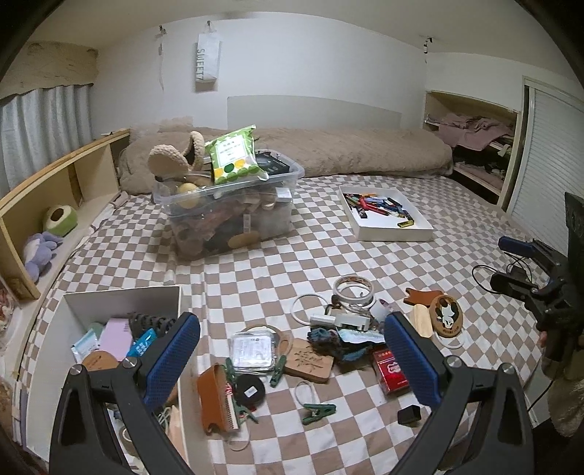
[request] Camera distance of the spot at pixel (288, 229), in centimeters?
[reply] It's about 67.6 cm away.
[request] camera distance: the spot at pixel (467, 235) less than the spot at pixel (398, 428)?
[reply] No
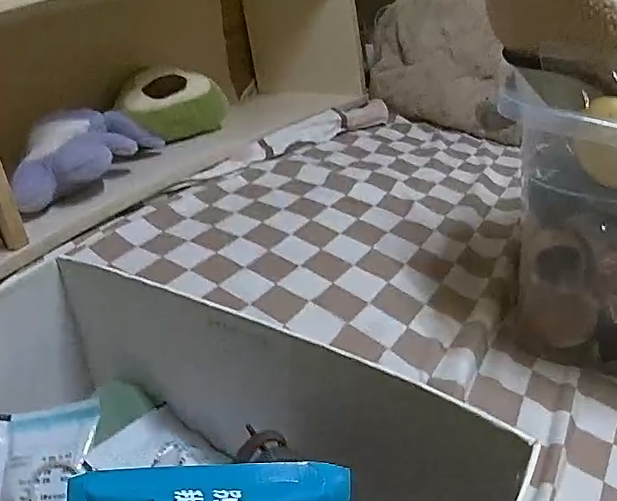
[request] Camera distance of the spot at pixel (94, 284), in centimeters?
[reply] It's about 26.9 cm away.
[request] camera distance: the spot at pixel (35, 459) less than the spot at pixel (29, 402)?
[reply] Yes
